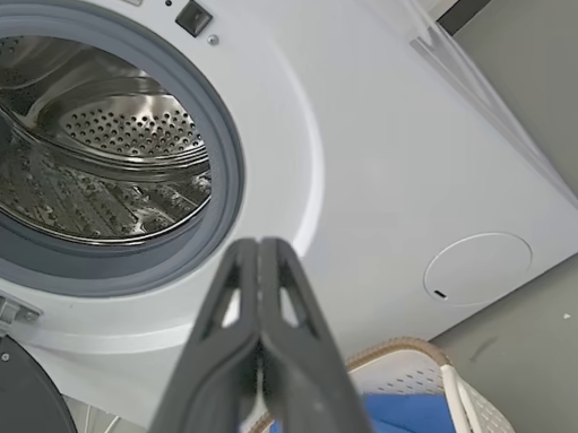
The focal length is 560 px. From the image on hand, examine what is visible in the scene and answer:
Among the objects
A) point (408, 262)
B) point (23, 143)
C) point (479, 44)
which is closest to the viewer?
point (408, 262)

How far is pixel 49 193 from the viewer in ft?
2.81

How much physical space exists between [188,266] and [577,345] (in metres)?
0.42

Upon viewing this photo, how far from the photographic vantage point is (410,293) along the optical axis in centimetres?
63.4

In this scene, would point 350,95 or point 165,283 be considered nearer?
point 350,95

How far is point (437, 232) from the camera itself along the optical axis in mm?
577

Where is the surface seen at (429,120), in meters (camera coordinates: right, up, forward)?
(0.119, 0.083, 0.491)

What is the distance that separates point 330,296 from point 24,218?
37.9 cm

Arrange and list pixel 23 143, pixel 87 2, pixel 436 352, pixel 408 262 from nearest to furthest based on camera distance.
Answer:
pixel 87 2
pixel 436 352
pixel 408 262
pixel 23 143

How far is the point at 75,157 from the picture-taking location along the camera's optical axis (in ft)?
3.10

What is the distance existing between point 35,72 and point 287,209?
1.757 feet

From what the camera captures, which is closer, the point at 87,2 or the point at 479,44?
the point at 87,2

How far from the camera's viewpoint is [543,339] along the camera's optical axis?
0.63 metres

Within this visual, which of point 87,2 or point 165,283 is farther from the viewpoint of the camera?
point 165,283

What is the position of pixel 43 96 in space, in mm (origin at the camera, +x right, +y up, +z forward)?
(-398, 195, 877)

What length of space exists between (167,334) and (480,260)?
370 mm

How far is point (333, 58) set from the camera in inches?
17.60

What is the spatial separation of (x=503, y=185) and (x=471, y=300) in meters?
0.16

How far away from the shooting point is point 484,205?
56.0cm

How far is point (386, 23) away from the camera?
43.7cm

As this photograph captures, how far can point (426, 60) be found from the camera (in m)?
0.46

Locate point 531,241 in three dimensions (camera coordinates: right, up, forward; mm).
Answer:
(250, -26, 597)

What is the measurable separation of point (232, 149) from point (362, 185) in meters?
0.13
